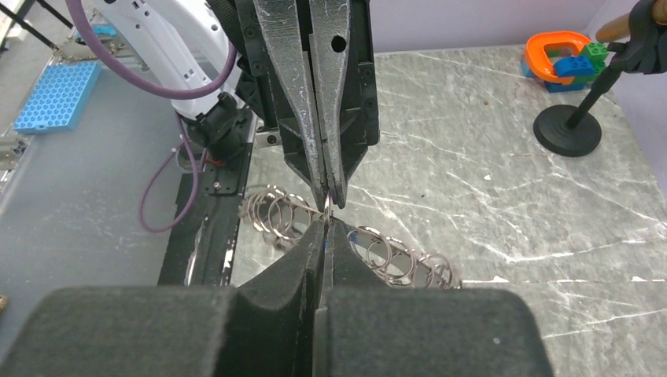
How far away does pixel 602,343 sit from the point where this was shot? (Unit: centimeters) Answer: 46cm
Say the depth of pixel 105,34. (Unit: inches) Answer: 35in
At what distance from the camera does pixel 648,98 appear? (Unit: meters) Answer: 0.59m
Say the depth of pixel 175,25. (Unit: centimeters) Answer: 33cm
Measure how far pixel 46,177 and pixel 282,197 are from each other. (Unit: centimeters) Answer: 50cm
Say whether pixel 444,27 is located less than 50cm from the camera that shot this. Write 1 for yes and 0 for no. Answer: 0
